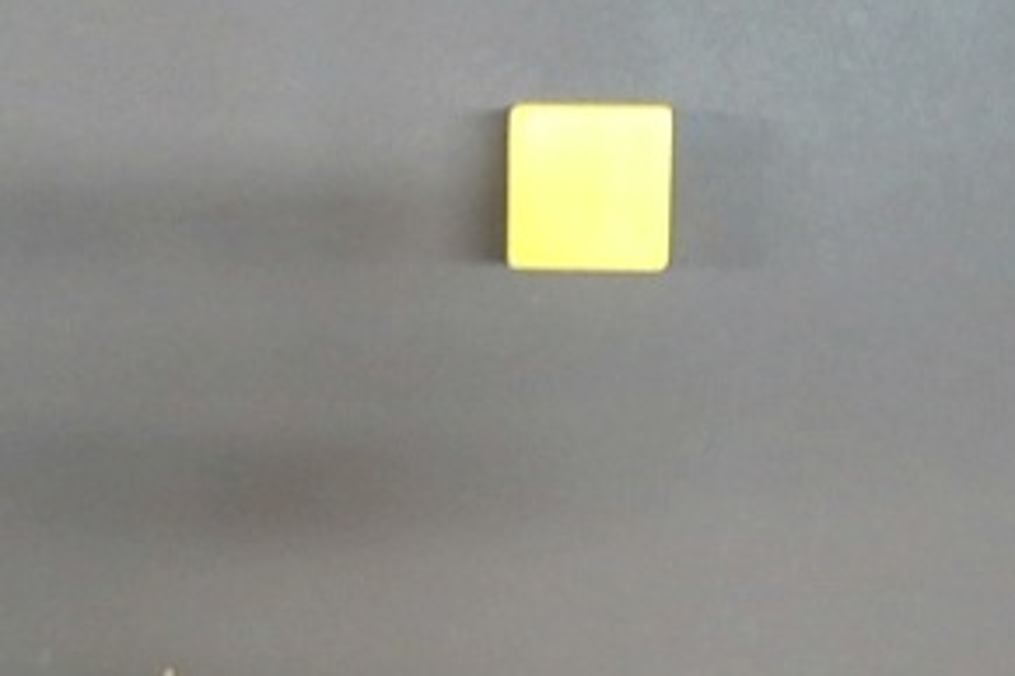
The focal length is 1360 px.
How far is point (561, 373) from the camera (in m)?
0.472
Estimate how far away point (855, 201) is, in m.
0.461
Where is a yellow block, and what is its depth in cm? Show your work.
Location: (593, 162)
Endpoints: (589, 106), (589, 271)
Apparent span = 271 - 106 = 165 px
Physical span: about 5.0 cm
Depth = focal length * physical span / apparent span = 1360 * 5.0 / 165 = 41.2 cm
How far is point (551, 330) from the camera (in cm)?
47.0
